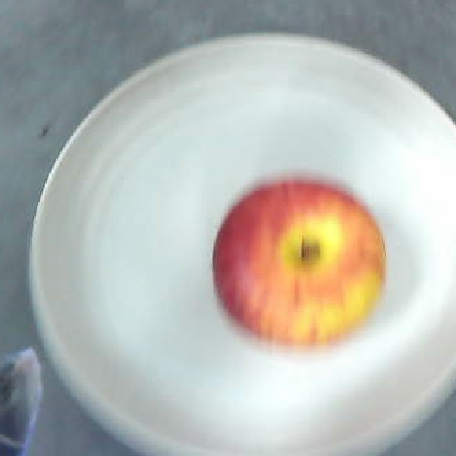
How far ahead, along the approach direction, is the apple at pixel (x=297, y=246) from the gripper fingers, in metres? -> Looks like 0.09 metres.
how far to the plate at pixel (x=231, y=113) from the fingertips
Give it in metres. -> 0.20 metres in a straight line.
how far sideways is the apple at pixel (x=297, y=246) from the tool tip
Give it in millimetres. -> About 15 millimetres to the right.
